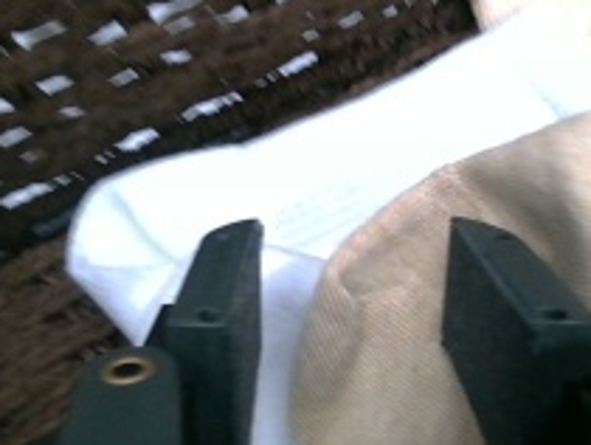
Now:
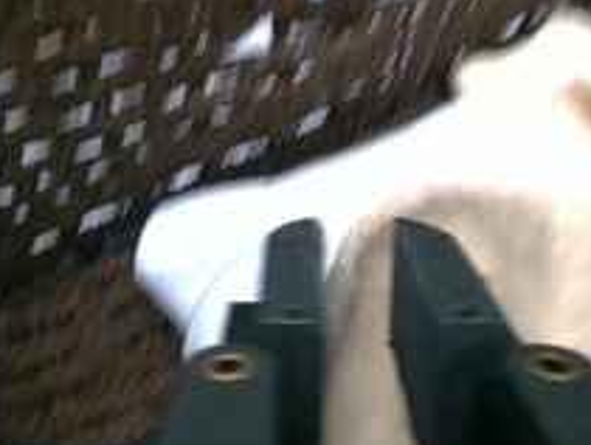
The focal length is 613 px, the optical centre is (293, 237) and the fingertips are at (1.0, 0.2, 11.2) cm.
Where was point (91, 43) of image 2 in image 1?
out of view
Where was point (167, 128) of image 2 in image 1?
[101, 81]
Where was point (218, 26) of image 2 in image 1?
out of view
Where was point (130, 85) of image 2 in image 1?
[37, 24]
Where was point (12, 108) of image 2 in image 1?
out of view
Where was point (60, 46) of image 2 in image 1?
out of view
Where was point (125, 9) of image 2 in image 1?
out of view
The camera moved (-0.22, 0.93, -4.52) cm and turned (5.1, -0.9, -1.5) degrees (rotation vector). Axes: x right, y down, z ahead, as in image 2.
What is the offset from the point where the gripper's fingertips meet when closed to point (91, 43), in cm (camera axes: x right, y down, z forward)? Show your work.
Same point in image 1: out of view, so can't triangulate
Estimated depth ≈ 15.2 cm
Right of the camera = (x − centre x) × depth ÷ focal length = (91 − 293) × 15.2 ÷ 613 = -5.0 cm
Down from the camera = (y − centre y) × depth ÷ focal length = (43 − 237) × 15.2 ÷ 613 = -4.8 cm
From the fingertips = (right, down, depth) − fingertips = (-5.0, -4.8, 15.2) − (1.0, 0.2, 11.2) = (-6.0, -5.0, 4.0) cm
Would closing now pinch that exact spot? no
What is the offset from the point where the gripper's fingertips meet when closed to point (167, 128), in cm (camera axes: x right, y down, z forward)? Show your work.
Same point in image 1: (101, 81)
Lens distortion: small
With the camera's turn undone = (101, 81) rotated by (-5.1, 0.9, 1.5) degrees = (118, 134)
Shift in x = 118 − 167 = -49 px
Pixels from centre = 118 − 293 = -175 px
Depth = (focal length × move right − pixels from centre × move ahead) ÷ shift = (613 × (-0.22) − (-175) × (-4.52)) ÷ (-49) = (-134.86 − 791) ÷ (-49) = -925.86 ÷ (-49) = 18.9 cm
Right of the camera = (x − centre x) × depth ÷ focal length = (167 − 293) × 18.9 ÷ 613 = -3.9 cm
Down from the camera = (y − centre y) × depth ÷ focal length = (128 − 237) × 18.9 ÷ 613 = -3.4 cm
From the fingertips = (right, down, depth) − fingertips = (-3.9, -3.4, 18.9) − (1.0, 0.2, 11.2) = (-4.9, -3.6, 7.7) cm
Would closing now pinch that exact spot? no
